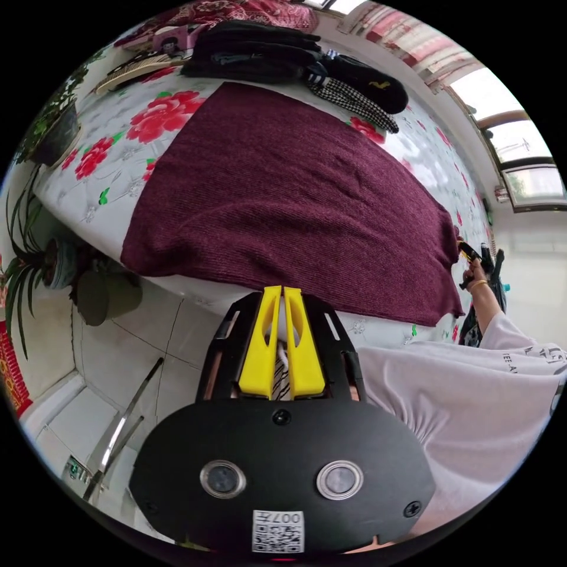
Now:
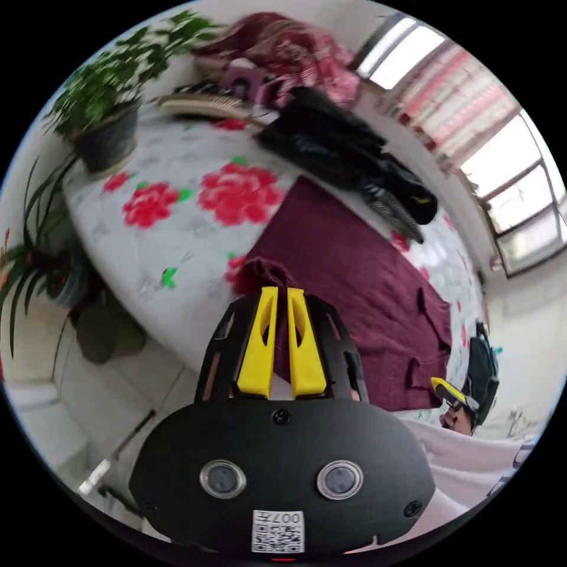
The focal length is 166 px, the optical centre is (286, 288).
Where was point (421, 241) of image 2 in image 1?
[395, 130]
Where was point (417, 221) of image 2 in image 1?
[384, 109]
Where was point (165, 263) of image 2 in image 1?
[102, 189]
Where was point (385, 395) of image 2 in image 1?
[352, 289]
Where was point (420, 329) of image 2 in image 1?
[402, 219]
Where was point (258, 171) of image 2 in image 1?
[181, 94]
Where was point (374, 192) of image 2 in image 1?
[318, 82]
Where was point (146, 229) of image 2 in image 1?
[90, 174]
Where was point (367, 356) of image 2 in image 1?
[314, 233]
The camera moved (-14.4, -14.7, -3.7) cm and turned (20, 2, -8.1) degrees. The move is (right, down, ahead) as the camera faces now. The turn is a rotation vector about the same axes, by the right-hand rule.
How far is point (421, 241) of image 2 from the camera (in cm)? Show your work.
Same point in image 1: (395, 130)
Lens distortion: too large to triangulate
Depth by eye ≈ 53.9 cm
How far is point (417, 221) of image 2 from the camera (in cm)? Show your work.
Same point in image 1: (384, 109)
Lens distortion: too large to triangulate
Depth by eye ≈ 52.2 cm
